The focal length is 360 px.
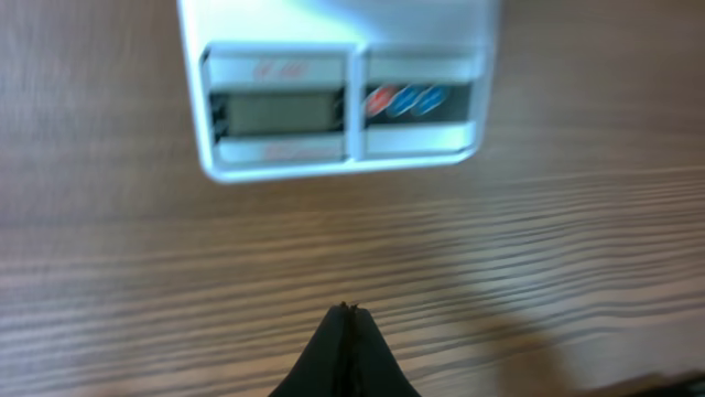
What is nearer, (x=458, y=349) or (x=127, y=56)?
(x=127, y=56)

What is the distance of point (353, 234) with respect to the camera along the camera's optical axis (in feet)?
0.720

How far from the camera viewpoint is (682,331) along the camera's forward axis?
1.125ft

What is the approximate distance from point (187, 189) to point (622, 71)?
29.2 cm

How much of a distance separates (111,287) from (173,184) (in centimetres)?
6.5

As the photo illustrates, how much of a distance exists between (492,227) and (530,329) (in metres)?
0.102

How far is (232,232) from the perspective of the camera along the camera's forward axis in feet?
0.653

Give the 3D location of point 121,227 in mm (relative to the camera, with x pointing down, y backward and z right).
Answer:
(14, -183, -119)

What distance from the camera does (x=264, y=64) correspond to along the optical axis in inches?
6.39

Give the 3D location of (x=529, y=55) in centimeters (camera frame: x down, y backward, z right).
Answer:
(-9.0, -22.2, 11.0)

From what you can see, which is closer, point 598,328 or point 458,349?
point 458,349

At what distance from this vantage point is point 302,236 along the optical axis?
21.1cm

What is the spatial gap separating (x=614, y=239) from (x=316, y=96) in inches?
10.45

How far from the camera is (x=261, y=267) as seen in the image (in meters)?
0.209

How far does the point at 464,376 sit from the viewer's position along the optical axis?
0.277m

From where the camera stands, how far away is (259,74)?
163mm

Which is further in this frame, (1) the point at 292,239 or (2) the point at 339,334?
(1) the point at 292,239
